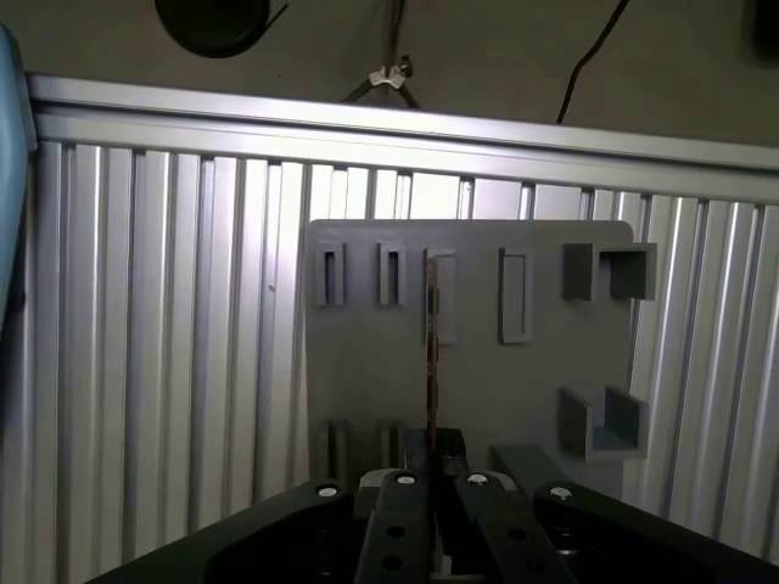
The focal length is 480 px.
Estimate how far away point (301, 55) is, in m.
1.075
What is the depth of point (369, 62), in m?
1.086
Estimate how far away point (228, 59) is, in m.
1.067
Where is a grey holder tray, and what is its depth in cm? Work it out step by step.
Location: (537, 292)
Opposite edges: (307, 348), (628, 358)
Size in the image = √((628 − 307)² + (358 − 348)²) = 321 px
Actual size ≈ 20.6 cm
Distance = focal length × actual size / size in the image = 480 × 20.6 / 321 = 30.8 cm
